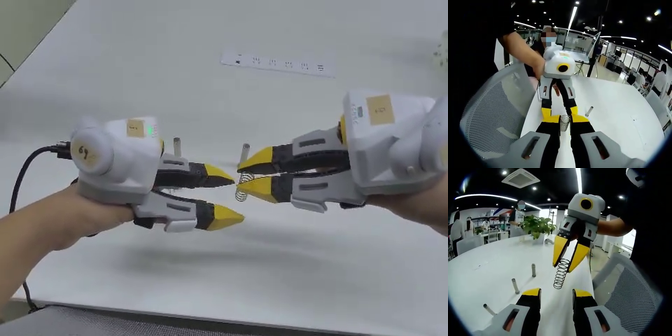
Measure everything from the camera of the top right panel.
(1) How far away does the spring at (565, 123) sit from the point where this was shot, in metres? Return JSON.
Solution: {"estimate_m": 0.112}
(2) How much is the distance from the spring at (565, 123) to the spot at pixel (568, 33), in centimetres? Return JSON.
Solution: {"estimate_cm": 610.7}
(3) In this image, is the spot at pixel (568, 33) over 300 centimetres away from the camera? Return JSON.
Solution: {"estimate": true}
